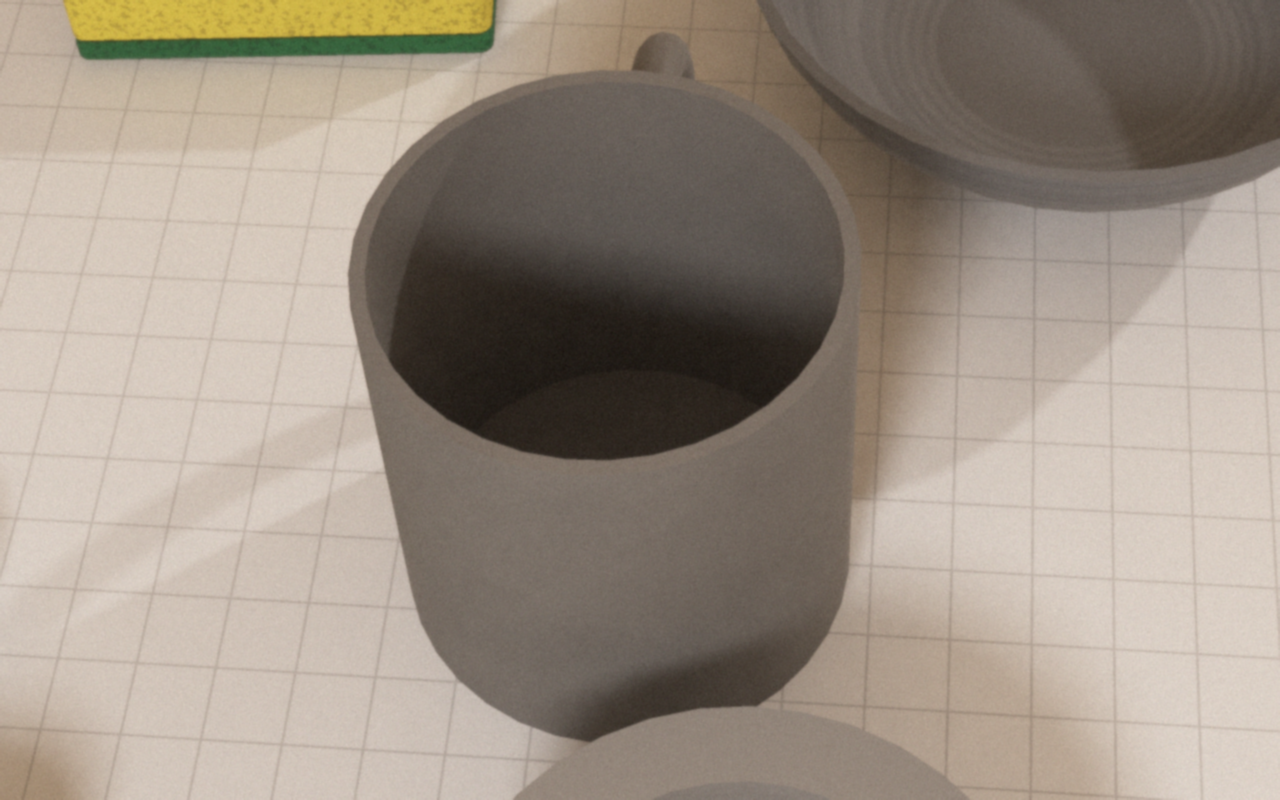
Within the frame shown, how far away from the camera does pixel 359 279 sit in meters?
0.472

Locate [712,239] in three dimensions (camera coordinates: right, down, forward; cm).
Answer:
(1.4, -3.2, 52.8)

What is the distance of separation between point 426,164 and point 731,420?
10.4cm

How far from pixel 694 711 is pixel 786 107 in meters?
0.193

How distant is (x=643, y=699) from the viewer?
0.509 meters

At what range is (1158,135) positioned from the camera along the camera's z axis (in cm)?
60.3

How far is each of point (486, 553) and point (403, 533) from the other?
0.038 metres

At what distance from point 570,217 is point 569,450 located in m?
0.057

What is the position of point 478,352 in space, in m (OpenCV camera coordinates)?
(-0.033, -0.010, 0.546)

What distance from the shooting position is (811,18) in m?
0.606

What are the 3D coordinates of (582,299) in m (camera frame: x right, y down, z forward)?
(-0.012, -0.021, 0.550)

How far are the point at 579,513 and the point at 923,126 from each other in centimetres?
18.6

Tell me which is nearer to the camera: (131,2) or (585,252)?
(585,252)

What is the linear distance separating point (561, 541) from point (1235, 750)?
0.147 metres

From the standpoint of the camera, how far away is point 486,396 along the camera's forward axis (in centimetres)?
55.9

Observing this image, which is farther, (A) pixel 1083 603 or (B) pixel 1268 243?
(B) pixel 1268 243

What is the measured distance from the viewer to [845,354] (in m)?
0.466

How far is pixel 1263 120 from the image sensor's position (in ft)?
1.956

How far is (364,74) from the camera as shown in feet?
2.068

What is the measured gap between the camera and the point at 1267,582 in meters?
0.539
